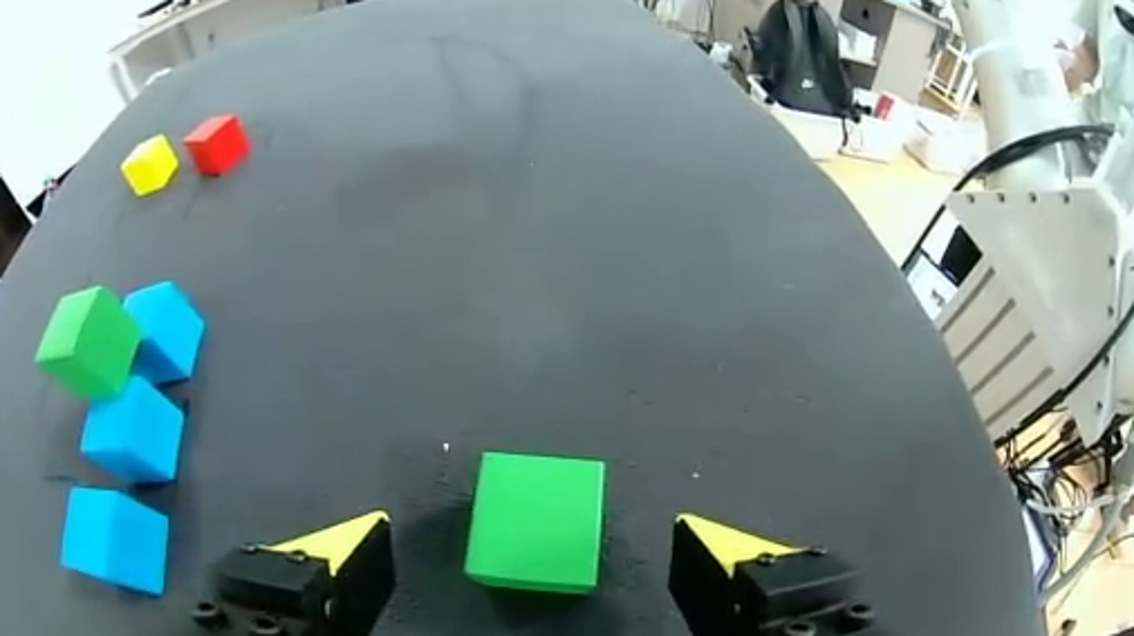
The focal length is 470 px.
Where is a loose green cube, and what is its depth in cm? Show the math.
Location: (536, 520)
Endpoints: (471, 517), (603, 529)
Apparent span = sqrt((603 - 471)^2 + (529 - 517)^2) = 133 px
Actual span ≈ 3.0 cm
Depth = focal length * actual span / apparent span = 470 * 3.0 / 133 = 10.6 cm
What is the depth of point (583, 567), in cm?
9.6
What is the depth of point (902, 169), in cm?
156.3
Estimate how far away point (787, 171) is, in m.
0.226
